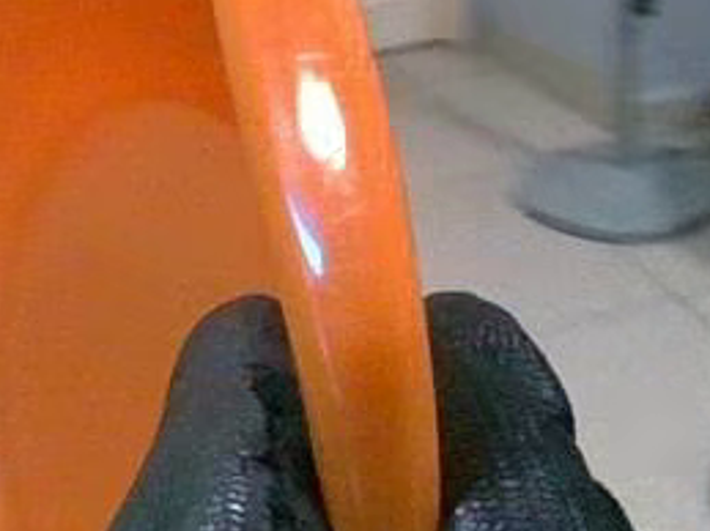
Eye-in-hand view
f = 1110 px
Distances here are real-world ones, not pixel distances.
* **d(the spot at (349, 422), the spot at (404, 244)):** 1.1 cm
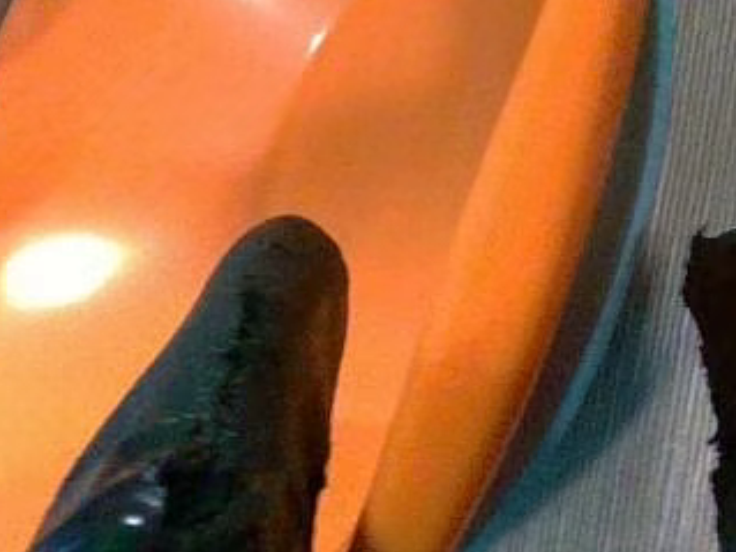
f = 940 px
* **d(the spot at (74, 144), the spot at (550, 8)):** 18.1 cm
